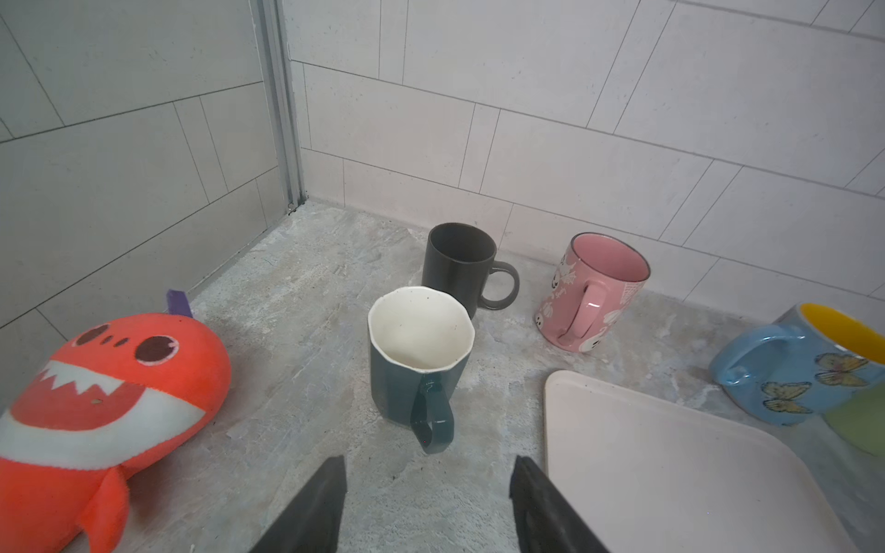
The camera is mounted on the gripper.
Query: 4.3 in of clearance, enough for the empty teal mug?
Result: yes
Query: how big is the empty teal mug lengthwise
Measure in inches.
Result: 4.5
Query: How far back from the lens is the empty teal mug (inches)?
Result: 9.3
